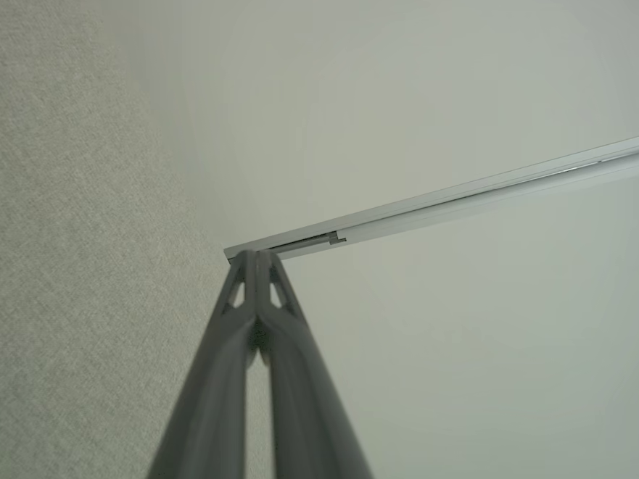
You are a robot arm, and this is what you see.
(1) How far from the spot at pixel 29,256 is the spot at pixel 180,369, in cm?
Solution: Around 14.1cm.
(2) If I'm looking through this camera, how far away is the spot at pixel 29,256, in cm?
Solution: Around 15.9cm.
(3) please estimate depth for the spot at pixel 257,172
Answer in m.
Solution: Around 0.693m.
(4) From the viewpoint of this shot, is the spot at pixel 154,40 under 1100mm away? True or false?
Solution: True.
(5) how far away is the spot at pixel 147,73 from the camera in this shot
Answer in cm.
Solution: Around 61.6cm.
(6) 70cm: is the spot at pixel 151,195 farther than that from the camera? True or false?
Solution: False.
